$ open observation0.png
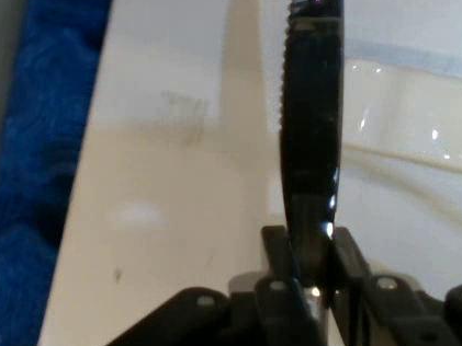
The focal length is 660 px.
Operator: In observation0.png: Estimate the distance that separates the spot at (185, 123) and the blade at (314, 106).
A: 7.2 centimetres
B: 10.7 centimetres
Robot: B
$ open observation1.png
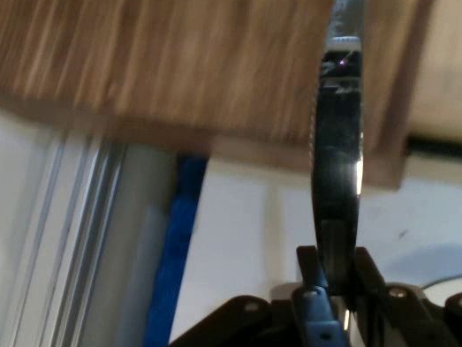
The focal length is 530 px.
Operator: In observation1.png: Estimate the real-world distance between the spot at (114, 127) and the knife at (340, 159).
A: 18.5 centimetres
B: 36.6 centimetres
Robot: B
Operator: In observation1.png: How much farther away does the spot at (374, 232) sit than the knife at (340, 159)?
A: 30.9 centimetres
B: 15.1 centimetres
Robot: A
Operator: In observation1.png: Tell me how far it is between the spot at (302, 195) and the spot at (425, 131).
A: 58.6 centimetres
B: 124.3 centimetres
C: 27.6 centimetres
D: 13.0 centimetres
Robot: D
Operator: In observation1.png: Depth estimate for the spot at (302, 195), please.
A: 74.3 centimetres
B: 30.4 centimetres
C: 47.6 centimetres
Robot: C
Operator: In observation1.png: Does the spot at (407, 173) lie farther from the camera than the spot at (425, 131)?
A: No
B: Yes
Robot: B
